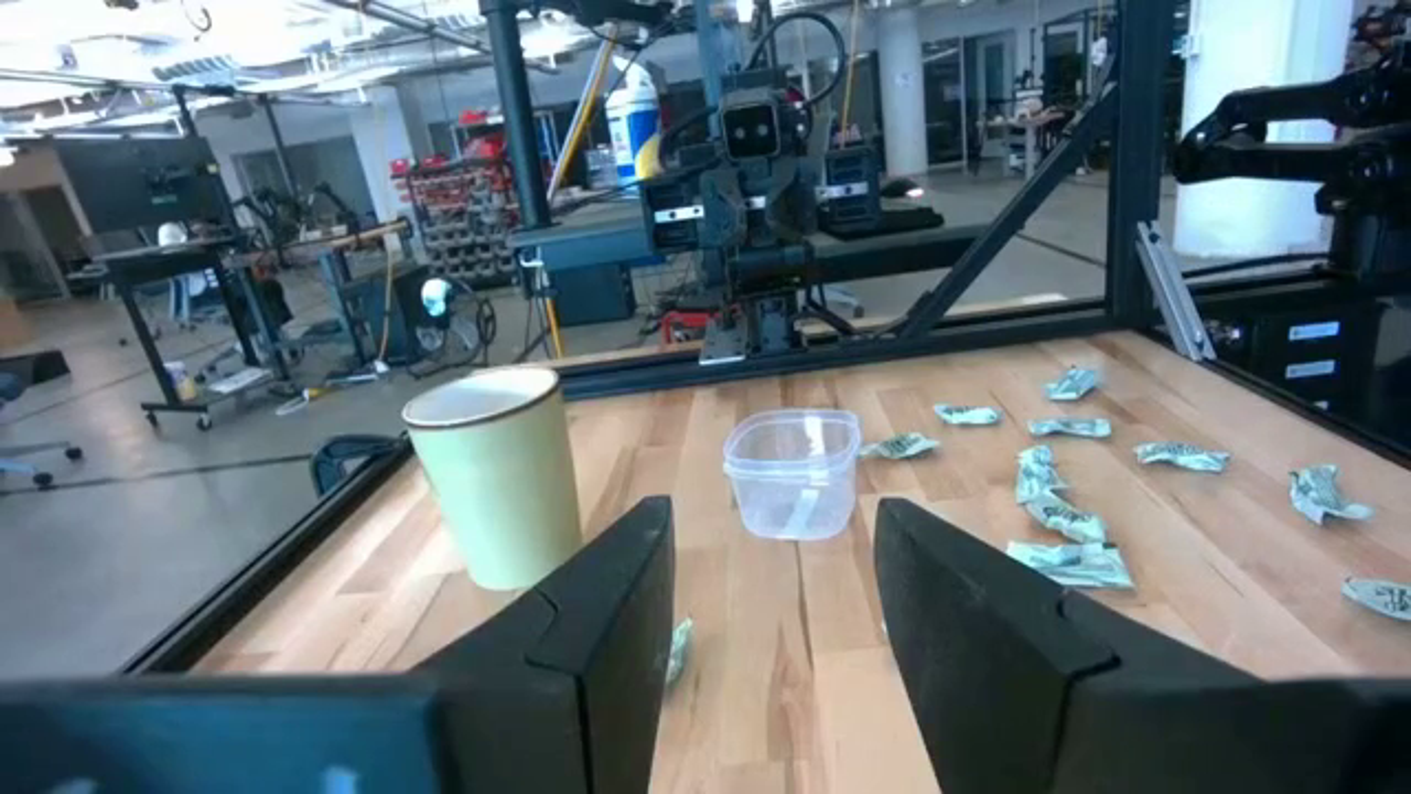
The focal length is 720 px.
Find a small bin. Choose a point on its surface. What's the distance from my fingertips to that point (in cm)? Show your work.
Where the fingertips would meet: pixel (778, 528), depth ≈ 11.0 cm
Small bin: pixel (816, 466), depth ≈ 42.3 cm
Ahead = object depth - fingertip depth = 42.3 - 11.0 = 31.3 cm
Right of the fingertips ≈ 5.2 cm
Down from the fingertips ≈ 1.8 cm
Straight-line distance = √(ahead² + right² + down²) = √(31.3² + 5.2² + 1.8²) = 31.8 cm
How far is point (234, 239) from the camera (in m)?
3.33
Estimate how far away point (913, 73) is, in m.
3.47
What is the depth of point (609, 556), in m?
0.08
